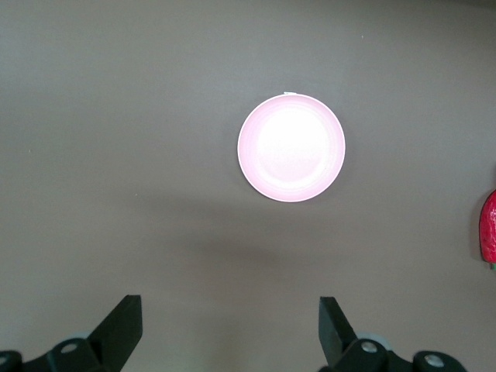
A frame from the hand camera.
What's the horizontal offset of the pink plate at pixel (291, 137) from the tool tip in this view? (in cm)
right 8.8
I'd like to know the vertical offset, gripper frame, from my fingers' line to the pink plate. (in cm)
up 12.4
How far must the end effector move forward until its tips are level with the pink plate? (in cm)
41.5
